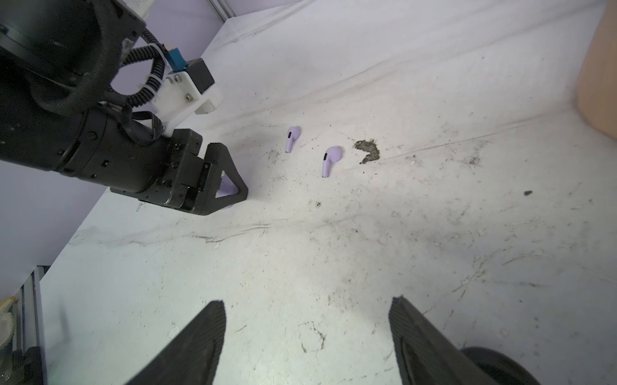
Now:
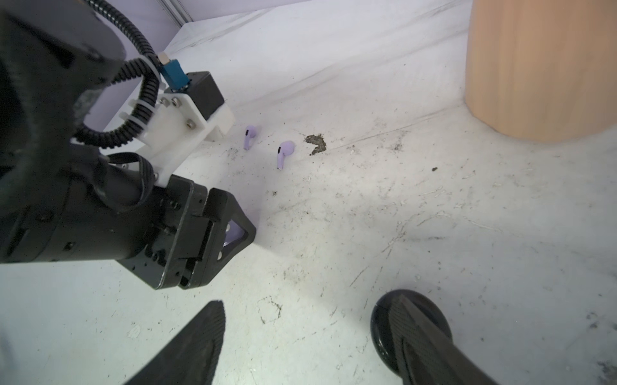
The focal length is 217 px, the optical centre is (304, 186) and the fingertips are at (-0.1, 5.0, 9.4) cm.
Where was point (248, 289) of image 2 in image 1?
[288, 309]
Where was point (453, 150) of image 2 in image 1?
[556, 170]
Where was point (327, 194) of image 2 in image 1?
[381, 212]
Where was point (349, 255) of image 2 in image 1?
[409, 289]
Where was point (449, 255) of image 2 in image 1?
[552, 310]
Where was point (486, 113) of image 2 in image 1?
[611, 122]
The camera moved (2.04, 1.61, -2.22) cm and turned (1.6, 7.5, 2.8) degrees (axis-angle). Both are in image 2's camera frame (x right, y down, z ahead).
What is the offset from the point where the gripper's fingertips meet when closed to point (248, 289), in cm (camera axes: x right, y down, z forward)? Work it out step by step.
In image 1: (288, 309)
Lens distortion: small
Without the rotation = (288, 309) rotated by (-1.6, -7.5, -2.8) degrees = (265, 321)
Disparity in y = 321 − 289 = 32 px
Pixels from centre = 321 − 186 = 135 px
Depth = (focal length × move down − pixels from centre × move ahead) / disparity = (217 × 1.61 − 135 × (-2.22)) / 32 = (349.37 − (-299.7)) / 32 = 649.07 / 32 = 20.3 cm
Right of the camera ≈ -5.3 cm
Down from the camera ≈ 9.1 cm
From the fingertips = (right, down, depth) − fingertips = (-5.3, 9.1, 20.3) − (-0.1, 5.0, 9.4) = (-5.2, 4.1, 10.9) cm
Would closing now pinch that exact spot? no
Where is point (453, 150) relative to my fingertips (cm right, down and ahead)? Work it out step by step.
In image 1: (556, 170)
Lens distortion: small
Without the rotation = (556, 170) rotated by (-1.6, -7.5, -2.8) degrees = (497, 168)
Disparity in x = 497 − 453 = 44 px
Pixels from centre = 497 − 304 = 193 px
Depth = (focal length × move right − pixels from centre × move ahead) / disparity = (217 × 2.04 − 193 × (-2.22)) / 44 = (442.68 − (-428.46)) / 44 = 871.14 / 44 = 19.8 cm
Right of the camera ≈ 13.6 cm
Down from the camera ≈ -3.1 cm
From the fingertips = (right, down, depth) − fingertips = (13.6, -3.1, 19.8) − (-0.1, 5.0, 9.4) = (13.7, -8.1, 10.4) cm
Would closing now pinch that exact spot? no
